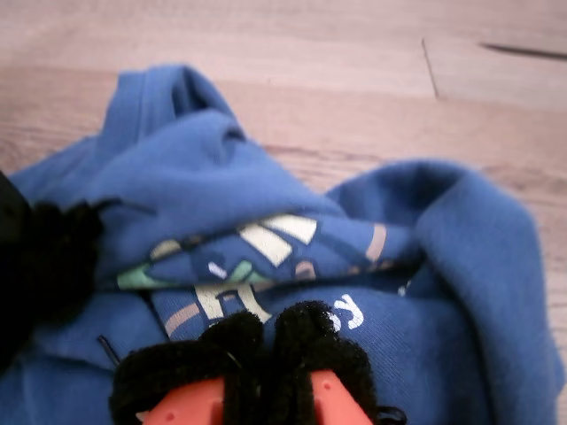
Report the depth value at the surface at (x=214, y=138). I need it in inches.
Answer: about 5.5 in
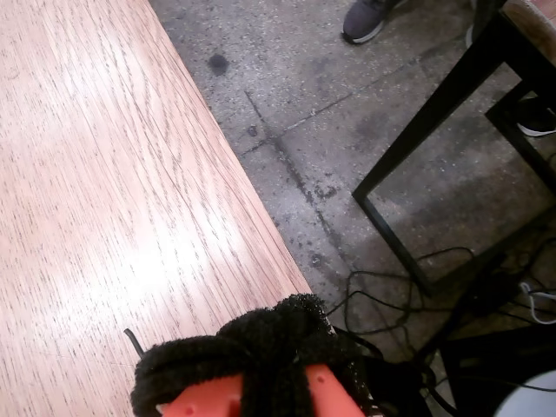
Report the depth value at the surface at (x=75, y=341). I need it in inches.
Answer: about 4.4 in
